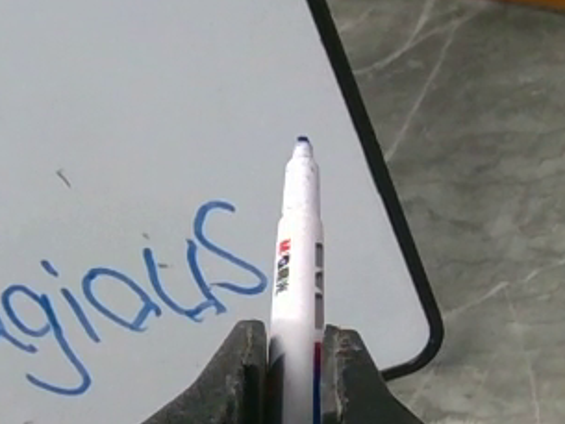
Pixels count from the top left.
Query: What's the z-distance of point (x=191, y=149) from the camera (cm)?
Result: 28.5 cm
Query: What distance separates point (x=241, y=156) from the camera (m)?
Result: 0.286 m
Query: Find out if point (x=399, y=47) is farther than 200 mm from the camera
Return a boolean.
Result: true
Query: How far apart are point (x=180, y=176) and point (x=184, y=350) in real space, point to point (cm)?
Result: 7.6 cm
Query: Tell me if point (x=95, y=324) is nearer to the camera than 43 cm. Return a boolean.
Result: true
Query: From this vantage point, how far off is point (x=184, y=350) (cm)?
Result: 32.4 cm
